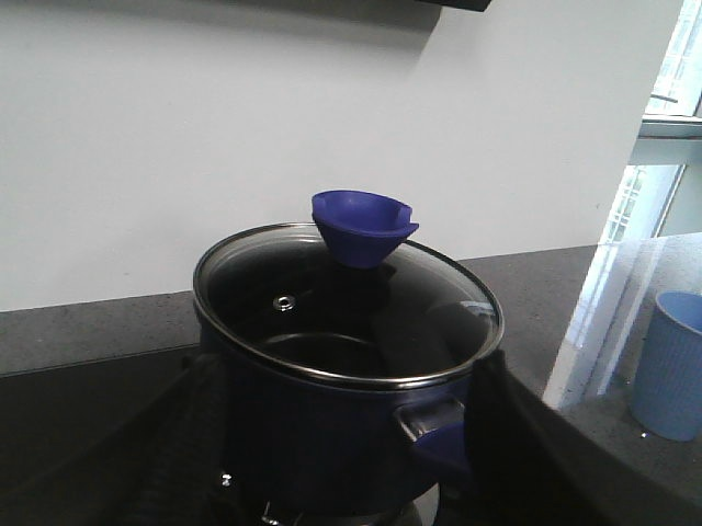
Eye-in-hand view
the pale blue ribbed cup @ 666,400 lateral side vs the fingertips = Right
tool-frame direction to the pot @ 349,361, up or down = Down
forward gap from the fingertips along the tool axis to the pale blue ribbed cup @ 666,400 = 27.5 centimeters
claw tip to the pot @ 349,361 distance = 12.6 centimeters
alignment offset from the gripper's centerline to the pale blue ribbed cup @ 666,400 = 26.4 centimeters right, 20.9 centimeters down
